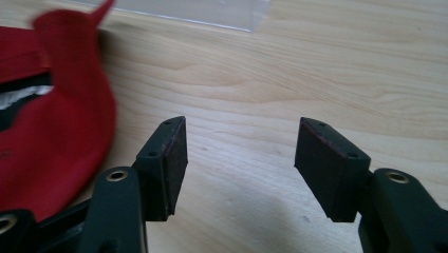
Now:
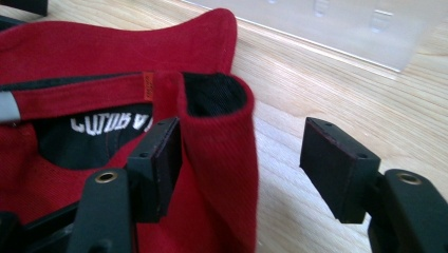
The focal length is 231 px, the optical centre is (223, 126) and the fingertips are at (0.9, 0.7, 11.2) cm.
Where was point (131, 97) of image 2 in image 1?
[31, 70]
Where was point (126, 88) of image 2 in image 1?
[26, 62]
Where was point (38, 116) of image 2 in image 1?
out of view
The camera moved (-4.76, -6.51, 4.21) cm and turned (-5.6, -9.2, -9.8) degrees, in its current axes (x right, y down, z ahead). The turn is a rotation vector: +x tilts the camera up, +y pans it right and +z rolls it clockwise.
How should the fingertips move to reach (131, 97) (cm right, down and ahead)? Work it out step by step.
Match in image 1: (31, 70)
Lens distortion: small
Without the rotation = (31, 70) rotated by (5.6, 9.2, 9.8) degrees = (94, 26)
Disparity in y = 26 - 97 = -71 px
Pixels from centre = 26 - 126 = -100 px
Depth = (focal length · move down - pixels from centre · move ahead) / disparity = (231 · (-6.51) - (-100) · 4.21) / (-71) = (-1503.81 - (-421)) / (-71) = -1082.81 / (-71) = 15.3 cm
Right of the camera = (x - centre x) · depth / focal length = (131 - 223) · 15.3 / 231 = -6.1 cm
Down from the camera = (y - centre y) · depth / focal length = (97 - 126) · 15.3 / 231 = -1.9 cm
Offset = (right, down, depth) - fingertips = (-6.1, -1.9, 15.3) - (0.9, 0.7, 11.2) = (-7.0, -2.6, 4.1) cm
If I closed now, would that point be between the fingertips? no
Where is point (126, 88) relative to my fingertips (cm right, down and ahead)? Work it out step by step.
Match in image 1: (26, 62)
Lens distortion: small
Without the rotation = (26, 62) rotated by (5.6, 9.2, 9.8) degrees = (91, 18)
Disparity in y = 18 - 88 = -70 px
Pixels from centre = 18 - 126 = -108 px
Depth = (focal length · move down - pixels from centre · move ahead) / disparity = (231 · (-6.51) - (-108) · 4.21) / (-70) = (-1503.81 - (-454.68)) / (-70) = -1049.13 / (-70) = 15.0 cm
Right of the camera = (x - centre x) · depth / focal length = (126 - 223) · 15.0 / 231 = -6.3 cm
Down from the camera = (y - centre y) · depth / focal length = (88 - 126) · 15.0 / 231 = -2.5 cm
Offset = (right, down, depth) - fingertips = (-6.3, -2.5, 15.0) - (0.9, 0.7, 11.2) = (-7.2, -3.2, 3.8) cm
If I closed now, would that point be between the fingertips? no
